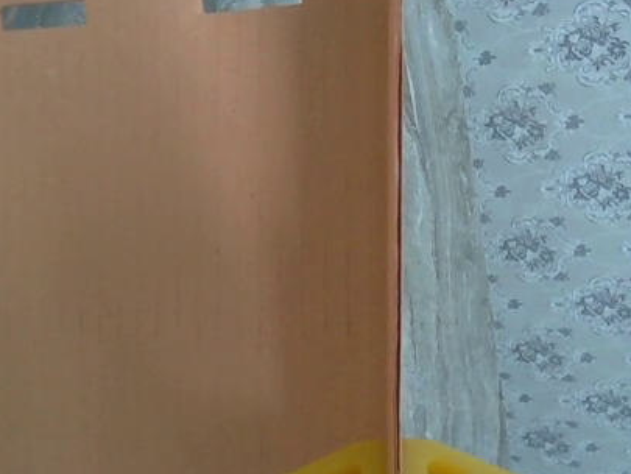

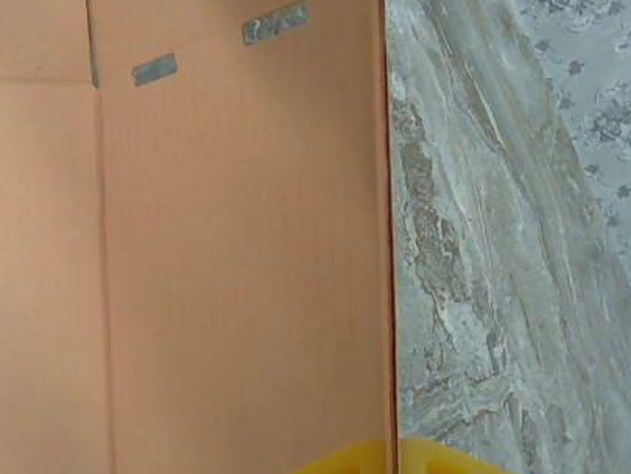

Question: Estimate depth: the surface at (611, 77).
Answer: 47.0 centimetres

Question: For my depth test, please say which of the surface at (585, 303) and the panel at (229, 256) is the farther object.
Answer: the surface at (585, 303)

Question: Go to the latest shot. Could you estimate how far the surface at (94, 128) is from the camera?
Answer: 17.8 centimetres

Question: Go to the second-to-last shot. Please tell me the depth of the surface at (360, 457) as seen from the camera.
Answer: 8.4 centimetres

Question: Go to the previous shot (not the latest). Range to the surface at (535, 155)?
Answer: 49.3 centimetres

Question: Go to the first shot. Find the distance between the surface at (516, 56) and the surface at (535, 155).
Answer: 8.2 centimetres

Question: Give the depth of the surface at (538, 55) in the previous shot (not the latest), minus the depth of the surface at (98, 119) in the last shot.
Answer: 28.0 centimetres

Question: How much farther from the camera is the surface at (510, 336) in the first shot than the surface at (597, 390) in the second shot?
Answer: 14.8 centimetres

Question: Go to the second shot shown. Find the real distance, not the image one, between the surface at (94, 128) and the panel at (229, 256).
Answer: 6.4 centimetres

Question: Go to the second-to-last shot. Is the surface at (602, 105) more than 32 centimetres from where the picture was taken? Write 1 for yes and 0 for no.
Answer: 1

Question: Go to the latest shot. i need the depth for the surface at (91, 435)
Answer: 17.8 centimetres

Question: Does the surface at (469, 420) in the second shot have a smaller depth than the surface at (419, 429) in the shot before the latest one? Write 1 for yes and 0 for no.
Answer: 1

